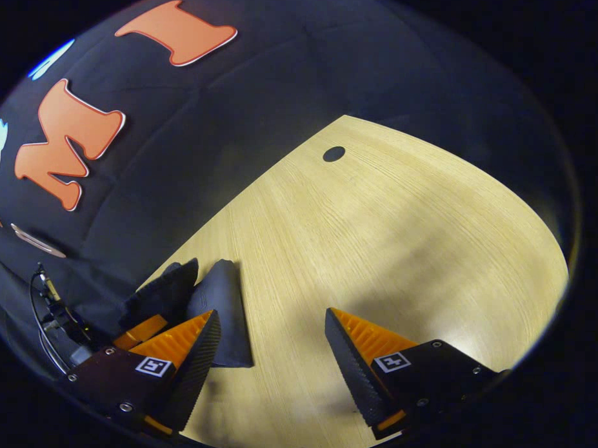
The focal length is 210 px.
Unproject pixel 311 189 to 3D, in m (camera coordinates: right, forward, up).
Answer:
(0.028, 0.421, 0.081)

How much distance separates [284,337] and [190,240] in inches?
20.19

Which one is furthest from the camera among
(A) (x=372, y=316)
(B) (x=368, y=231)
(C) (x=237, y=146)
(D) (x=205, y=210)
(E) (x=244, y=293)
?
(D) (x=205, y=210)

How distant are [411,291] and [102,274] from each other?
995 mm

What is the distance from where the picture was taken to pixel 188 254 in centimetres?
57.6

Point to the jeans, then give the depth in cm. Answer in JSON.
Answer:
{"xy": [225, 312], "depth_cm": 30.0}

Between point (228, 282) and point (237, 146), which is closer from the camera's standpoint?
point (228, 282)

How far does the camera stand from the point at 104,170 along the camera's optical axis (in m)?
0.331

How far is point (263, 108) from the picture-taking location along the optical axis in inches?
16.76

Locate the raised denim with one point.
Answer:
(162, 296)

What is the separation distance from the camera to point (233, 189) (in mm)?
574

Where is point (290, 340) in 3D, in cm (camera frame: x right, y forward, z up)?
(-0.5, 25.5, -19.1)

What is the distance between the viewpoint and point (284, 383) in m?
0.209

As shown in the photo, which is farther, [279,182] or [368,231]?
[279,182]

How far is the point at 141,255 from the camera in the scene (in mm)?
582

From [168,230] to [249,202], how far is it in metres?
0.303

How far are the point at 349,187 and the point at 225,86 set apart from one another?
37.1 cm

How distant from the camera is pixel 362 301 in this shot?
0.237 metres

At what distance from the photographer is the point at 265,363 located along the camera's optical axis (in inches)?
9.67
